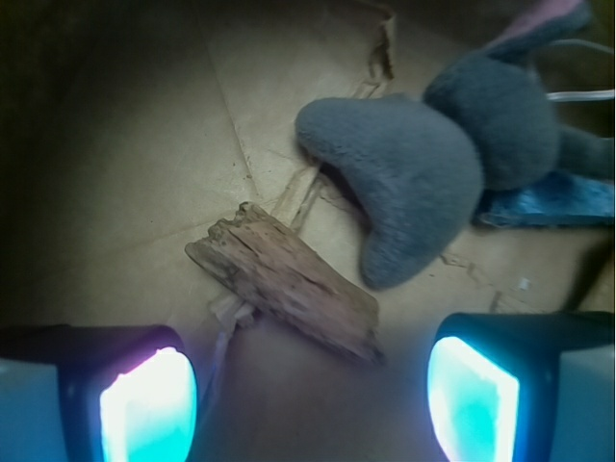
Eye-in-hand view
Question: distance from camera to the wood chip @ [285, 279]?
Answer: Roughly 8.2 cm.

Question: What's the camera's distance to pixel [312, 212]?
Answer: About 9.9 cm.

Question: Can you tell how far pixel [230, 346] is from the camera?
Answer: The camera is 9.9 cm from pixel [230, 346].

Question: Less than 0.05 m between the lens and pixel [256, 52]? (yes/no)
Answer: no

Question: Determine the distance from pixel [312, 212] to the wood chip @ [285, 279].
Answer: Approximately 2.7 cm.

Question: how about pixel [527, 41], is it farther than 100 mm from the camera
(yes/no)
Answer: no

